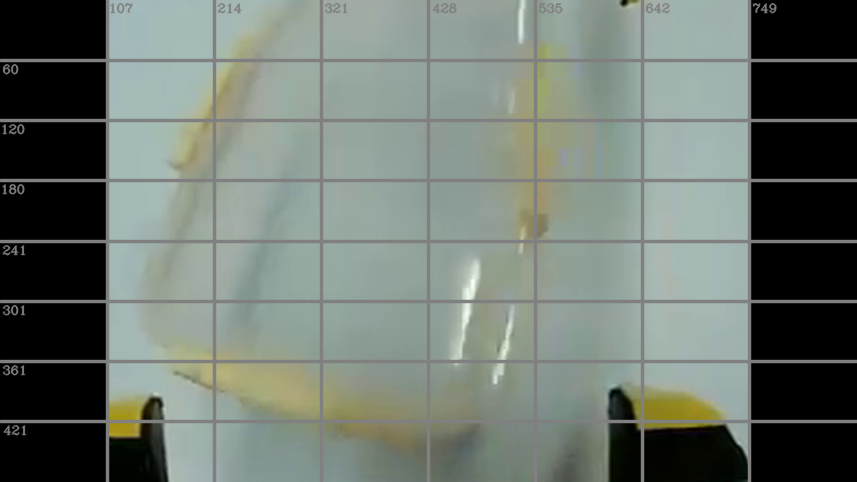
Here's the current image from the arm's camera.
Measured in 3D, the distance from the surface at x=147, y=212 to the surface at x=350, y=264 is 4.7 in.
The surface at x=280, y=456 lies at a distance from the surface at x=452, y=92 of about 7.2 in.
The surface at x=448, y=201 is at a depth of 7.8 in.
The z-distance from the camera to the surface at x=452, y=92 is 8.6 in.
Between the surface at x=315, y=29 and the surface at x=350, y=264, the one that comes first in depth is the surface at x=350, y=264.
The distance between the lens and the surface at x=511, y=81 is 8.6 in.
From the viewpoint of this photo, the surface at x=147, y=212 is 8.3 in away.
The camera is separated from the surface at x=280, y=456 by 6.5 in.
